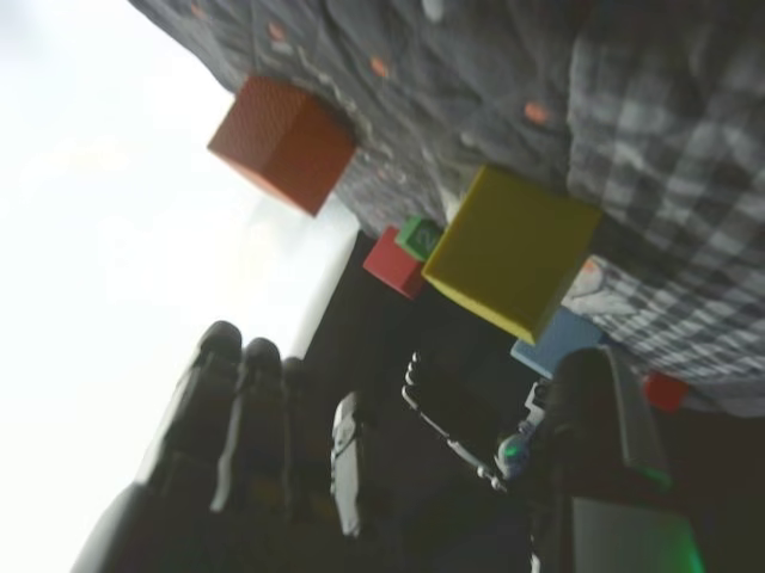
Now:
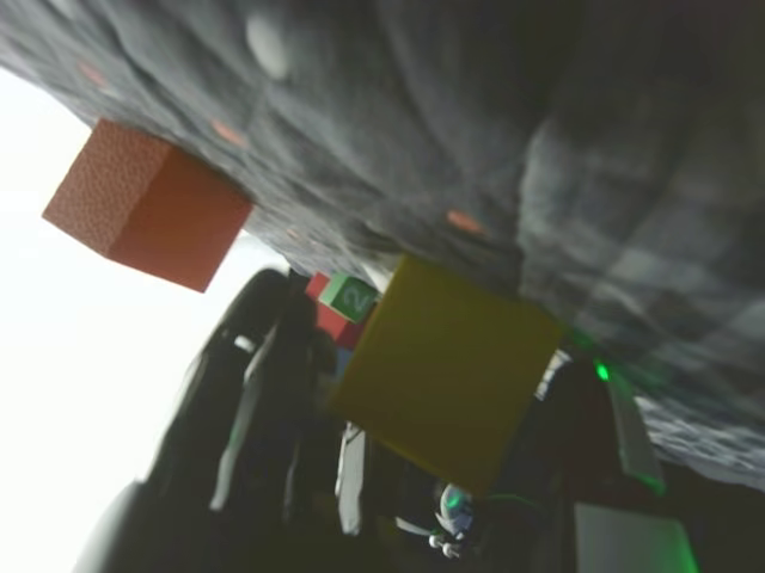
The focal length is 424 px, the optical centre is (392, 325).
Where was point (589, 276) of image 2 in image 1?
[610, 138]
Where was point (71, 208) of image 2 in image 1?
[230, 140]
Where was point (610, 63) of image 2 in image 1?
on the gripper
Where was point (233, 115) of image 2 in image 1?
[392, 50]
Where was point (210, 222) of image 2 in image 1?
[326, 157]
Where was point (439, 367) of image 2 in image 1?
[507, 238]
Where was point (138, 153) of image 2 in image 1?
[281, 98]
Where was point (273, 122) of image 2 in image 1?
[420, 51]
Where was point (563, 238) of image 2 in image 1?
[592, 105]
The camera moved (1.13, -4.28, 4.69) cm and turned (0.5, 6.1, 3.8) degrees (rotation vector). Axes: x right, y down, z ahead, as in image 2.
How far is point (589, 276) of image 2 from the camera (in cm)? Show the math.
Same point in image 1: (610, 138)
Lens distortion: too large to triangulate
Estimated depth: about 6.2 cm
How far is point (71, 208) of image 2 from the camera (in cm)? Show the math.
Same point in image 1: (230, 140)
Lens distortion: too large to triangulate
Estimated depth: about 15.3 cm
